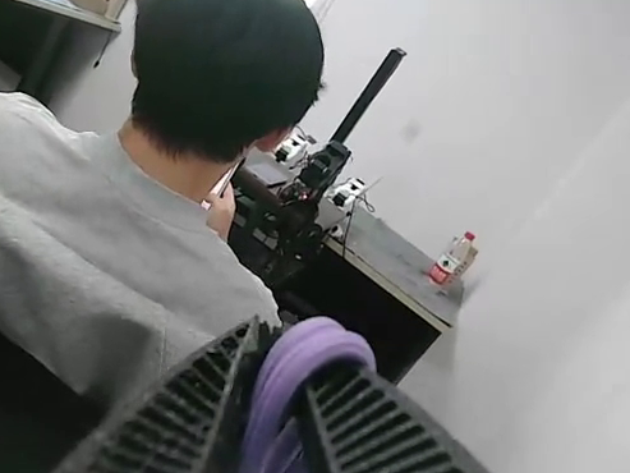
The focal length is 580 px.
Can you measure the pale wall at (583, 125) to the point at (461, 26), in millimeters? 569 millimeters
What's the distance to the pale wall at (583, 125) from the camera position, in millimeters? 2076 millimeters
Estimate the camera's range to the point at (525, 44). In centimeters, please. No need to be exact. 209 centimeters
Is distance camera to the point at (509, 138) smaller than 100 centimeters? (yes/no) no
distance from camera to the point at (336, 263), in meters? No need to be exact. 1.97 meters
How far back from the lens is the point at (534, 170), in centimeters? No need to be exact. 214 centimeters
